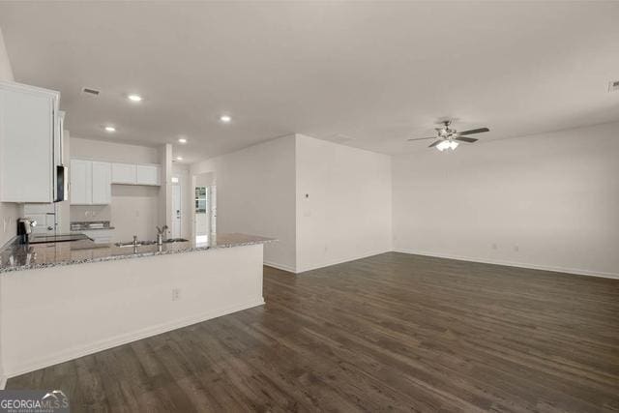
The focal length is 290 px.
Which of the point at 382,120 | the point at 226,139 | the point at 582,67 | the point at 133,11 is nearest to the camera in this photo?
the point at 133,11

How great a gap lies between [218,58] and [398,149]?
5.34 m

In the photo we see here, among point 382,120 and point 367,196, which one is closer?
point 382,120

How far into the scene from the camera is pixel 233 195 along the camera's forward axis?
23.1 ft

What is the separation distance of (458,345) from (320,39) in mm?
3024

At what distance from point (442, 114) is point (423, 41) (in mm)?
2230

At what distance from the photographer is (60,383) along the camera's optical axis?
83.6 inches

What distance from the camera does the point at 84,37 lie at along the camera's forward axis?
2363mm

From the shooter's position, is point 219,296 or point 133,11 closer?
point 133,11

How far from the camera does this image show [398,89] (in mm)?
3453

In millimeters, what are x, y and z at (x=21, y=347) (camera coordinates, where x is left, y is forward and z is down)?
(2272, 2260, 1115)

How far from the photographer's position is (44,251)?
107 inches

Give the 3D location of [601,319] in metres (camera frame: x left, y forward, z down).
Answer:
(-3.34, 3.28, 1.30)

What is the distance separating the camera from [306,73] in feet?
9.84

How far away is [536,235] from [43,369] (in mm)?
7622

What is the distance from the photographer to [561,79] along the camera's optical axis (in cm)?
321

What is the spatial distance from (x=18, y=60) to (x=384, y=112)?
13.7 ft

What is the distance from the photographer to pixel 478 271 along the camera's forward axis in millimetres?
5625

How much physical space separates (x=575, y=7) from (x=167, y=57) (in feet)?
10.8

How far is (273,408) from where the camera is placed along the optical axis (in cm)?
186

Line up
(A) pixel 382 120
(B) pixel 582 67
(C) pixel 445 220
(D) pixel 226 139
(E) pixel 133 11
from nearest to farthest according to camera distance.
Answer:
(E) pixel 133 11, (B) pixel 582 67, (A) pixel 382 120, (D) pixel 226 139, (C) pixel 445 220

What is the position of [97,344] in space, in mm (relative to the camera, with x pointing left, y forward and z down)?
(1919, 2586, 1250)

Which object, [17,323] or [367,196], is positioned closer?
[17,323]
